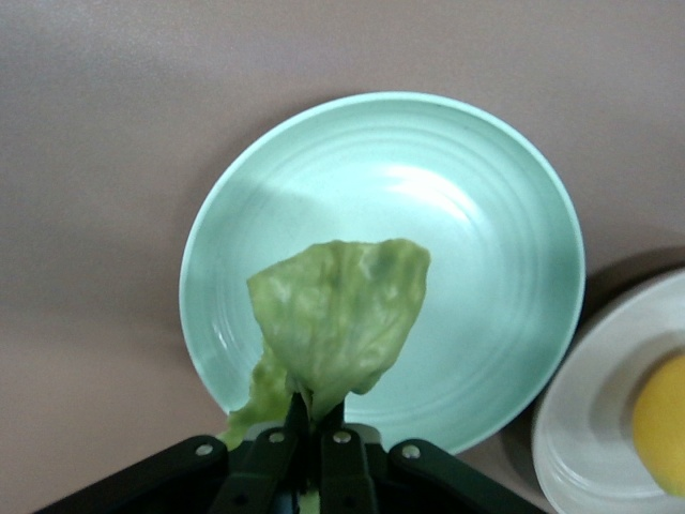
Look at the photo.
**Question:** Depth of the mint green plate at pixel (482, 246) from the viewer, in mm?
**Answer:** Maybe 215 millimeters.

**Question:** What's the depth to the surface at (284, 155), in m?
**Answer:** Around 0.19 meters.

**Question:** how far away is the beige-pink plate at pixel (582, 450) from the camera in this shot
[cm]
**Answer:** Somewhere near 25 centimeters.

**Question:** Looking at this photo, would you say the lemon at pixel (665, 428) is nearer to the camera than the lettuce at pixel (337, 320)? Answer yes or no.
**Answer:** no

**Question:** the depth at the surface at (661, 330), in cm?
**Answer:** Roughly 23 centimeters from the viewpoint.

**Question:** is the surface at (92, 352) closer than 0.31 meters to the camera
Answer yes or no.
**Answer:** yes

